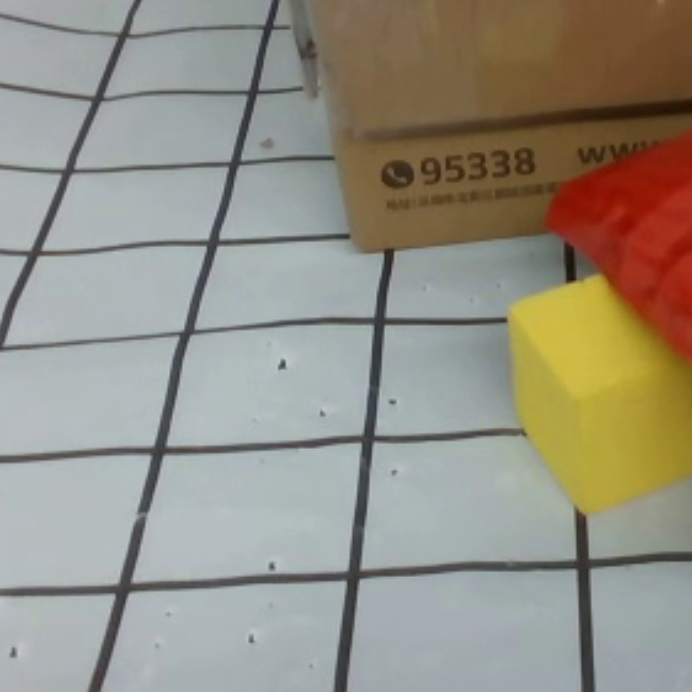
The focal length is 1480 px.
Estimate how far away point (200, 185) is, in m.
0.415
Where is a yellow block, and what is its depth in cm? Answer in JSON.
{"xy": [611, 392], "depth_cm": 28.7}
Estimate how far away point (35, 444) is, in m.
0.334
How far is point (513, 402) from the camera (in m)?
0.336
